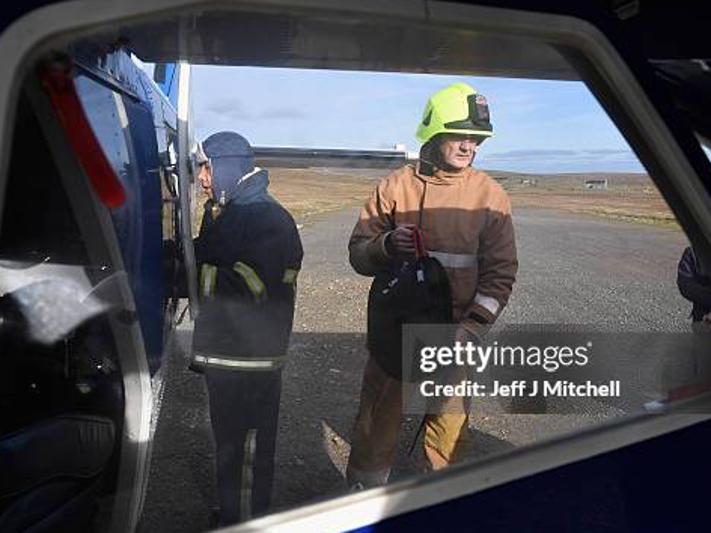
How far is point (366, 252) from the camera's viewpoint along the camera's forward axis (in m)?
2.03

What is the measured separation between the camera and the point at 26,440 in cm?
135

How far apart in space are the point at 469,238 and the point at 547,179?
70 cm

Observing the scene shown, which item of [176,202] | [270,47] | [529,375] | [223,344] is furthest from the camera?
[176,202]

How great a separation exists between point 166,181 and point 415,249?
1.74m

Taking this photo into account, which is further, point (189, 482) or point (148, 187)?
point (148, 187)

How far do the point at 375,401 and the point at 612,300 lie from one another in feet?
3.16

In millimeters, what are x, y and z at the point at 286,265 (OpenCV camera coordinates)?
(-267, -3, 2183)

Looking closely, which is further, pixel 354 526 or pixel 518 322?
pixel 518 322

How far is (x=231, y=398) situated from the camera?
2.19 meters

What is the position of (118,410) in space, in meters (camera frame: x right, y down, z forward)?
(-0.72, 0.44, 1.68)

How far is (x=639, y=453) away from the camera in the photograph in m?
1.09

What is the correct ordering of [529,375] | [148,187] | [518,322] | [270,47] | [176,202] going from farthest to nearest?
[176,202] > [148,187] > [518,322] > [529,375] > [270,47]

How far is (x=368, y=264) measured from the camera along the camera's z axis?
203 centimetres

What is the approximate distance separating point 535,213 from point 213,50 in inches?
43.1

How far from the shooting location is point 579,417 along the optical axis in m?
1.24

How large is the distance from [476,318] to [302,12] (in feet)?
3.94

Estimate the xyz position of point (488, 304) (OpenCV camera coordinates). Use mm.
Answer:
(432, 125, 1876)

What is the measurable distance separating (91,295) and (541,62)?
3.84 feet

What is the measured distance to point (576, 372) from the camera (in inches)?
53.6

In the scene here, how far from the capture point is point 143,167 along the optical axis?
2508 mm

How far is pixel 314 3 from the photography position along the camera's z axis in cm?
82

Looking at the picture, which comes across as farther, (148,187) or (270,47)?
(148,187)
